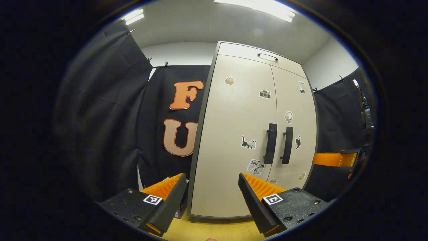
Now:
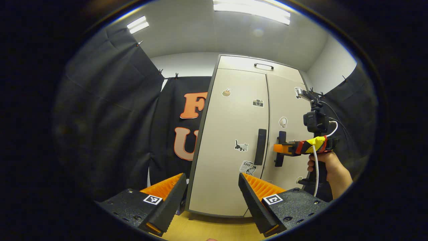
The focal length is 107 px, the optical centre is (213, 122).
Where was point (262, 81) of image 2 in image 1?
[267, 71]
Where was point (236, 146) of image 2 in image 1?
[243, 143]
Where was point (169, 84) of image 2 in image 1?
[157, 73]
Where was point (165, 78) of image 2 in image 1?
[153, 67]
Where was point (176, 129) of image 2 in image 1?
[165, 121]
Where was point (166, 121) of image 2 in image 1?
[154, 112]
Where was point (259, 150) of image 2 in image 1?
[271, 147]
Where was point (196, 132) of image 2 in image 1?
[188, 124]
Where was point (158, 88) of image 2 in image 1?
[146, 78]
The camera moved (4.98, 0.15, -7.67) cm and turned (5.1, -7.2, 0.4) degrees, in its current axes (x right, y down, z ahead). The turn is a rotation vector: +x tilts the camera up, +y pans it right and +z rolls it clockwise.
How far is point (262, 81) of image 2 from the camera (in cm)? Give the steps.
Same point in image 1: (267, 71)
Lens distortion: too large to triangulate
Depth by eye ≈ 46.1 cm
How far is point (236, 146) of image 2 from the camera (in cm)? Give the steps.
Same point in image 1: (243, 143)
Lens distortion: too large to triangulate
Depth by eye ≈ 38.4 cm
